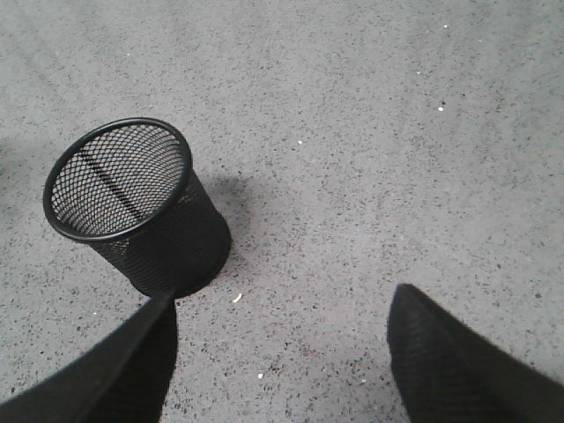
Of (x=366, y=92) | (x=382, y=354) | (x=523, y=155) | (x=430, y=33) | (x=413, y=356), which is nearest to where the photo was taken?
(x=413, y=356)

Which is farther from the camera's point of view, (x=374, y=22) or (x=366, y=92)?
(x=374, y=22)

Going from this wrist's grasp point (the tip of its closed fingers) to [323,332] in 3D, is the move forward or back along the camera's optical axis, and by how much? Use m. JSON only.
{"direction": "forward", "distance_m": 0.161}

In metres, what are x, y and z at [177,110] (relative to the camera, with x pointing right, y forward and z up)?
(-0.104, 0.418, 0.089)

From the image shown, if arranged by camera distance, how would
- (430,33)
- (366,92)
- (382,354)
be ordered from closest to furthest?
(382,354) < (366,92) < (430,33)

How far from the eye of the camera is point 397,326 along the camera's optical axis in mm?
107

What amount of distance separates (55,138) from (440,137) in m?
0.356

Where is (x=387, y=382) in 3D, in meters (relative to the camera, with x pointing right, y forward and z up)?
(0.060, 0.256, -0.106)

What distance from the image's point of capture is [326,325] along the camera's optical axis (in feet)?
0.920

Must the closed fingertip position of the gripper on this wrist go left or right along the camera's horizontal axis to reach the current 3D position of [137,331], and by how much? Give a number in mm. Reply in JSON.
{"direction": "left", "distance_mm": 31}

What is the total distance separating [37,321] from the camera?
315 mm

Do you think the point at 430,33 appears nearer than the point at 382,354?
No

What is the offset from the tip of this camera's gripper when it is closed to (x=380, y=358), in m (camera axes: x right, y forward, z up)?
(0.057, 0.147, -0.063)

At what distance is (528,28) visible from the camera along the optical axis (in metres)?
0.402

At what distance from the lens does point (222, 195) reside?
0.353 meters

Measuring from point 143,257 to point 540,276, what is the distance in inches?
9.69

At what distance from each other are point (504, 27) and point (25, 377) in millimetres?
488

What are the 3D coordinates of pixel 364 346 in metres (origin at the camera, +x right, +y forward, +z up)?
(0.049, 0.269, -0.090)

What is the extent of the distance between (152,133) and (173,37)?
0.832 feet

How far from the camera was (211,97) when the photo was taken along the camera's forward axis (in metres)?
0.421

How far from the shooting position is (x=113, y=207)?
1.018 feet

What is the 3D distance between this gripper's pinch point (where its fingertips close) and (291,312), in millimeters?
177

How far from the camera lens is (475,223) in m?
0.303

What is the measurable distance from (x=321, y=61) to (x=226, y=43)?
111 millimetres

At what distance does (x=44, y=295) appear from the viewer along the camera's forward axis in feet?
1.070

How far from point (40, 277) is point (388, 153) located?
289mm

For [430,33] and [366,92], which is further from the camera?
[430,33]
